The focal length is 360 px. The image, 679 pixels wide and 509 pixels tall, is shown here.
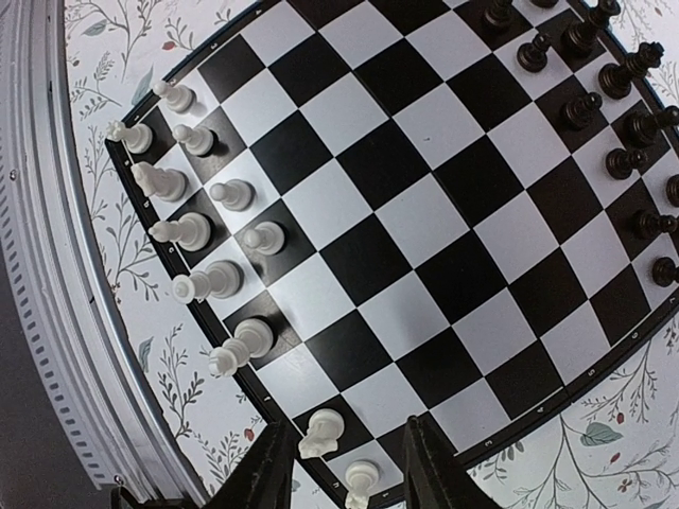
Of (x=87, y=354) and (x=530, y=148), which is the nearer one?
(x=530, y=148)

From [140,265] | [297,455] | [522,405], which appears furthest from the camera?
[140,265]

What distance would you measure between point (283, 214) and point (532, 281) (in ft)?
0.397

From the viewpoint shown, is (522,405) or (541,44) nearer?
(541,44)

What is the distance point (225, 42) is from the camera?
0.173 metres

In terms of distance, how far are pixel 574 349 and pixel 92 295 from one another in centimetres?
30.4

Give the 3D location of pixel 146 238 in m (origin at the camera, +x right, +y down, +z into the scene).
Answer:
(-0.121, -0.009, 0.203)

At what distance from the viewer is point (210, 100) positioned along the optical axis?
0.573 feet

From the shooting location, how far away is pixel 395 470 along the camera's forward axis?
0.167m

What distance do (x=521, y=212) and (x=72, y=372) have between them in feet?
1.061

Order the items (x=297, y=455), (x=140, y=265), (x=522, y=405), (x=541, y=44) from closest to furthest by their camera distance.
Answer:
(x=541, y=44)
(x=522, y=405)
(x=297, y=455)
(x=140, y=265)

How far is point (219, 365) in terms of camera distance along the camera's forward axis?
130 millimetres

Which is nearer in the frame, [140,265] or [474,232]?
[474,232]

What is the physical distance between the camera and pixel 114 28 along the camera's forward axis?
20.5 centimetres

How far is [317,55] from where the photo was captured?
0.538ft

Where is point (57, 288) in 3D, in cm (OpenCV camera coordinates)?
(-21.9, 2.9, 22.0)

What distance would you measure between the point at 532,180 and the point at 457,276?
0.057 metres

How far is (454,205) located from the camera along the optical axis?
0.513 ft

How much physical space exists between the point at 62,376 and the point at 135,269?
0.135m

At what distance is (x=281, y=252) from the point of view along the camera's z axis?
170 mm

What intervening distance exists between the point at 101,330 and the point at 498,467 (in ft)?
0.903

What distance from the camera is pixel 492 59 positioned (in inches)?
5.88

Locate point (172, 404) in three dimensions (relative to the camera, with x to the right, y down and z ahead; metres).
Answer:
(-0.111, 0.101, 0.207)
